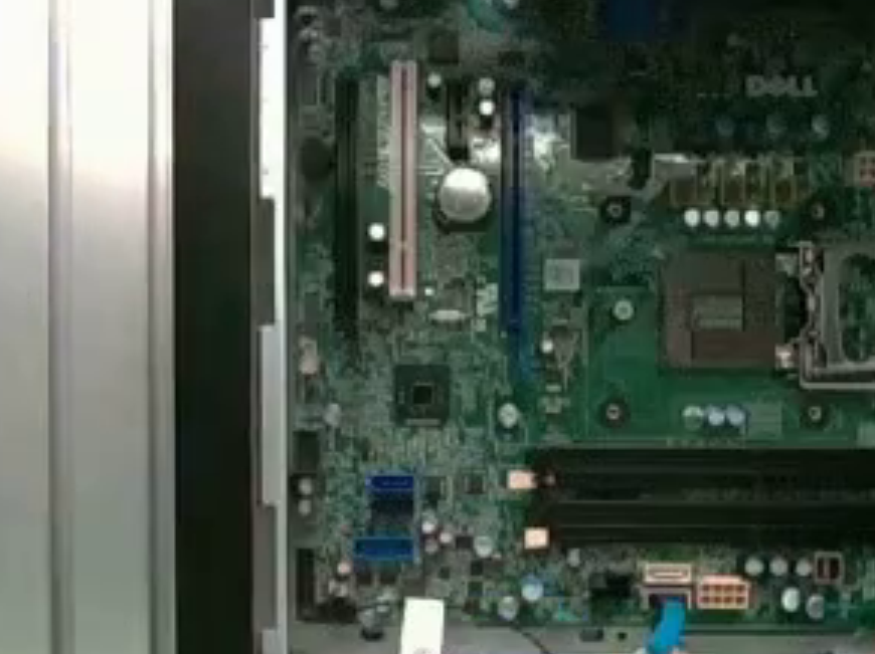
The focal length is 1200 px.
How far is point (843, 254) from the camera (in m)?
0.433
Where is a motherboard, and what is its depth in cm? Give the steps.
Pixel: (647, 311)
Opposite edges: (638, 611), (646, 42)
Size in pixels = sqrt((646 - 638)^2 + (611 - 42)^2) = 569 px
True size ≈ 21.0 cm
Depth = focal length * true size / size in pixels = 1200 * 21.0 / 569 = 44.3 cm
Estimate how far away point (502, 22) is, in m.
0.438
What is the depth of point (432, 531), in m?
0.436
